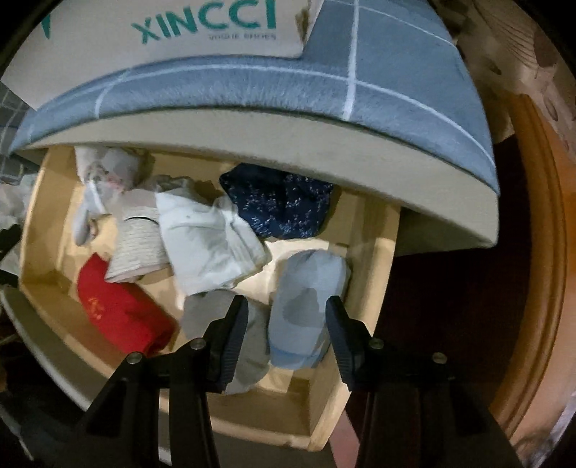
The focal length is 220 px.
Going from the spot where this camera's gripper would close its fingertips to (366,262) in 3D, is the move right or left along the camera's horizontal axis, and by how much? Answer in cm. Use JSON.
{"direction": "right", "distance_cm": 5.4}

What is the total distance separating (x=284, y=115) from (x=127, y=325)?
20.0 centimetres

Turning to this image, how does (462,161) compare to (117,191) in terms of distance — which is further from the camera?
(117,191)

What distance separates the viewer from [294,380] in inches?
7.69

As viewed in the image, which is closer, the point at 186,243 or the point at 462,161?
the point at 462,161

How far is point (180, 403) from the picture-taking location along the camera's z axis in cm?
4.7

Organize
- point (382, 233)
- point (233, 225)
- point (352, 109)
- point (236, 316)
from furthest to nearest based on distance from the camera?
point (233, 225) → point (382, 233) → point (236, 316) → point (352, 109)

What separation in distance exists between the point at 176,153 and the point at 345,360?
0.819 ft

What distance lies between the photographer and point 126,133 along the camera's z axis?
75mm

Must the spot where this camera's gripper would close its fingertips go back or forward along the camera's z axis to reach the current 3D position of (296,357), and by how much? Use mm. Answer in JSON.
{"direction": "forward", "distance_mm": 29}

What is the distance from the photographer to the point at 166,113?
0.074m

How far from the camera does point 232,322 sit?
0.301ft

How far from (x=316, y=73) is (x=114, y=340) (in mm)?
246

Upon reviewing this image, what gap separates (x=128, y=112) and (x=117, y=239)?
0.130 meters

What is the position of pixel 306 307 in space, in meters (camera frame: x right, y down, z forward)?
(0.014, 0.045, 0.156)

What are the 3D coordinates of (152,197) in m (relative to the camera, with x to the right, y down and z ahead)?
(-0.123, -0.043, 0.172)

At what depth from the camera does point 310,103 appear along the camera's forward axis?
6.9 centimetres

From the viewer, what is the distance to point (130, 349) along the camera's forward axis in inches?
5.65

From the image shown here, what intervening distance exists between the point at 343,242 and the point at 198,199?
0.456 feet

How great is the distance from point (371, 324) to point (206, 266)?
130 mm

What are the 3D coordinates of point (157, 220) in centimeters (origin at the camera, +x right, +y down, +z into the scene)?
(-11.6, -2.1, 17.4)

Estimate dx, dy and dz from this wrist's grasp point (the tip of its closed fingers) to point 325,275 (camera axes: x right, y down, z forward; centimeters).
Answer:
(2.7, -1.4, 2.8)

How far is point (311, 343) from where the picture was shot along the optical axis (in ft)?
0.518

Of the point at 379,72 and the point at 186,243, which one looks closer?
the point at 379,72

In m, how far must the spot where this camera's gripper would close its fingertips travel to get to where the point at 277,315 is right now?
0.038

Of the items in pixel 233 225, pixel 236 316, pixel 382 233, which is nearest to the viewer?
pixel 236 316

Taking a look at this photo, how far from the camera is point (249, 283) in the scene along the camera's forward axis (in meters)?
0.203
